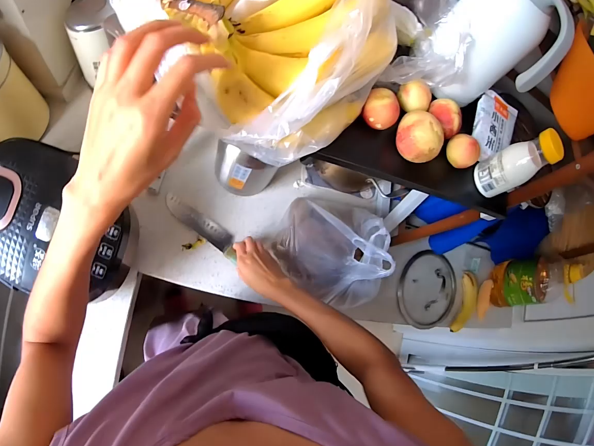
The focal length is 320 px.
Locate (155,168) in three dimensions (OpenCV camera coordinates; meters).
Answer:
(-0.100, -0.038, 0.207)

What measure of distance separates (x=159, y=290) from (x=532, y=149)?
128.0 centimetres

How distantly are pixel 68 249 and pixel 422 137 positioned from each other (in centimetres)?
37.4

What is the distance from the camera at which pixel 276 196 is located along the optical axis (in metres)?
0.741

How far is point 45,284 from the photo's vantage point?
0.718ft

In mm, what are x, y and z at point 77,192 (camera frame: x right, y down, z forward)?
(-163, -20, 197)

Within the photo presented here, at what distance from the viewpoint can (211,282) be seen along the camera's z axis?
65.8cm

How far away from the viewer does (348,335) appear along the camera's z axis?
45.7 cm

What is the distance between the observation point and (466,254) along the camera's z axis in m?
0.876

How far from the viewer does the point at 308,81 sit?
0.819 ft

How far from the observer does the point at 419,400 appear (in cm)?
29.7

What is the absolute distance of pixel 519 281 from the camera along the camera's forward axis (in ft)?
2.443

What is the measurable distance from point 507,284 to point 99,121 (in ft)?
3.366

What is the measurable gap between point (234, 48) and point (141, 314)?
123.0 centimetres

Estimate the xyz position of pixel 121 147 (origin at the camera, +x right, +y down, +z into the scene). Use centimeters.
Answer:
(-11.1, -4.7, 17.7)

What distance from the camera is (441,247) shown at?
79.1cm
